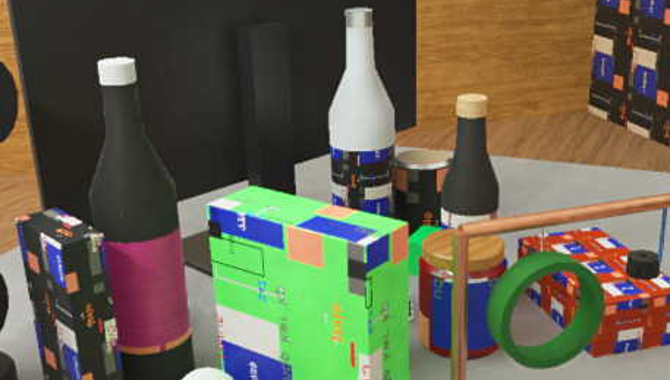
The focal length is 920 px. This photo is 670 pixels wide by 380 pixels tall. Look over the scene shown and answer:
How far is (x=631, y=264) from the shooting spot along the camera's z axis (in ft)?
2.481

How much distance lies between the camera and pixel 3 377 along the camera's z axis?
823 mm

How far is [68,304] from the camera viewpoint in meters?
0.747

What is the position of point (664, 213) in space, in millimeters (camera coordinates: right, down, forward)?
(267, 19, 735)

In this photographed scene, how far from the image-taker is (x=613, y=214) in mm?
716

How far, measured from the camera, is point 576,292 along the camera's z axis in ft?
2.941

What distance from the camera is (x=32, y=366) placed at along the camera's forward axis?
908mm

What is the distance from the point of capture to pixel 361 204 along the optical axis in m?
1.062

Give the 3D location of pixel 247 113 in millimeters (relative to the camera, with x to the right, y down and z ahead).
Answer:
(-104, -90, 1095)

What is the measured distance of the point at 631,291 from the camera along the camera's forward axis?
881mm

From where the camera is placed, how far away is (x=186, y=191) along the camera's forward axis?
3.504 feet

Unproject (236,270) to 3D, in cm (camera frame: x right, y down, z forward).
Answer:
(-8.1, 6.7, 75.6)
